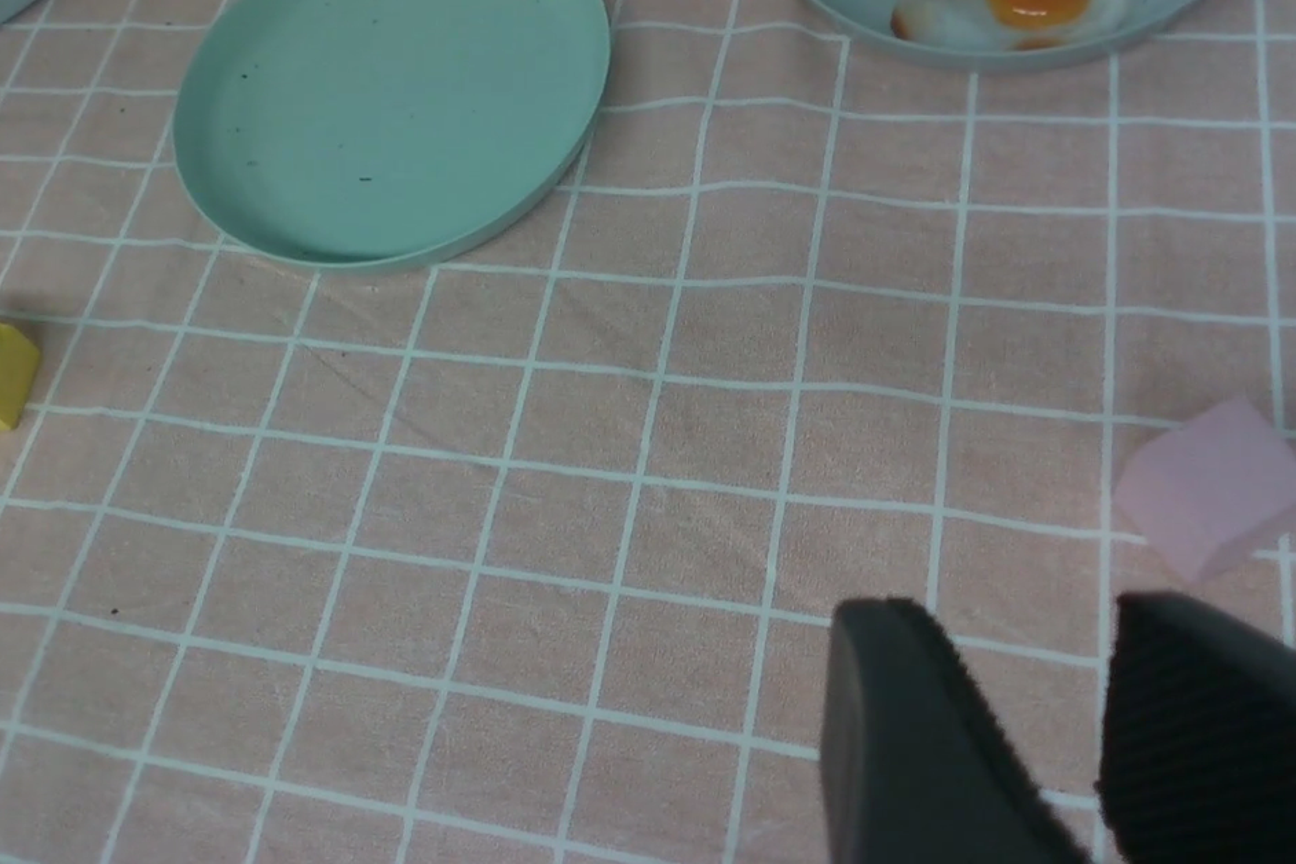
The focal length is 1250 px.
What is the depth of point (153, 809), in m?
0.41
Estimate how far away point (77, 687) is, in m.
0.43
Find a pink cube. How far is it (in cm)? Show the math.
Position in the image: (1215, 490)
Edge pixels: (1152, 544), (1278, 436)
Apparent size = sqrt((1278 - 1152)**2 + (544 - 436)**2) = 166 px
Actual size ~ 4.5 cm
Depth = focal length * actual size / apparent size = 1250 * 4.5 / 166 = 33.9 cm
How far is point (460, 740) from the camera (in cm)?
39.2
